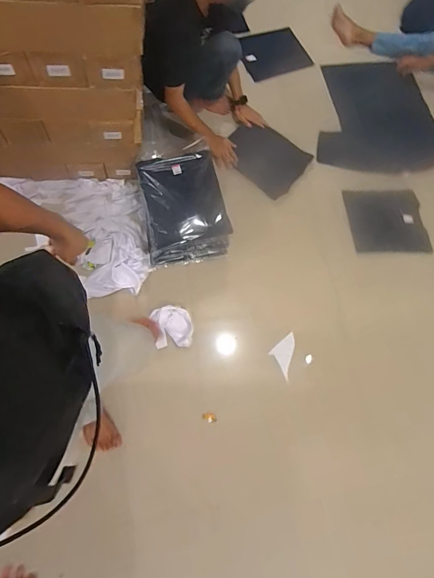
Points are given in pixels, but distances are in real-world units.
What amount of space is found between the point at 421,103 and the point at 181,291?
5.850 feet

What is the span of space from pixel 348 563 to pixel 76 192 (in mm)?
1630

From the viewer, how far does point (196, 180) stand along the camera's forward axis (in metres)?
1.395

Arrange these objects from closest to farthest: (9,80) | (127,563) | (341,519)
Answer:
(9,80) → (127,563) → (341,519)

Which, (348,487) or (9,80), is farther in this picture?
(348,487)

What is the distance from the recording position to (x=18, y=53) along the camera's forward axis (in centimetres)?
85.8

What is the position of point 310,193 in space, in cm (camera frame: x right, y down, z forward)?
(42.5, -46.2, 173.0)

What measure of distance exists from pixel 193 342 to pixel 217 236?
0.422 metres

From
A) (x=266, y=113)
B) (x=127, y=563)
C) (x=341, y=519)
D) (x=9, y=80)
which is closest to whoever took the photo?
(x=9, y=80)

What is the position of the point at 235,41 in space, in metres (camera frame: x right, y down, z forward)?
(0.072, -0.946, 1.276)

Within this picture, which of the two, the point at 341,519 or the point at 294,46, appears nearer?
the point at 341,519

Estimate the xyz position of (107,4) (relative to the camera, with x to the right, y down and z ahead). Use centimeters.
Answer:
(-25.3, -66.2, 73.4)

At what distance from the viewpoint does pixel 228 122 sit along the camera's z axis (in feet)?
5.807

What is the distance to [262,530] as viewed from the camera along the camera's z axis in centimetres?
147.2

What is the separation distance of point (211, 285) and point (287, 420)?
55.6cm

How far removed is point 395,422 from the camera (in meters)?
1.570

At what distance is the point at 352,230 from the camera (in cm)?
172.5

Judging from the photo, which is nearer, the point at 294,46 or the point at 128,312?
the point at 128,312

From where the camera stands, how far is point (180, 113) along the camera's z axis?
4.636ft

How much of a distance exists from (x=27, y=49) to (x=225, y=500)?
5.124ft

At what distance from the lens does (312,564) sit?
1496mm

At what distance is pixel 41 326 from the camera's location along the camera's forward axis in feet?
1.477

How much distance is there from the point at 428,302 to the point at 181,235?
1.068m
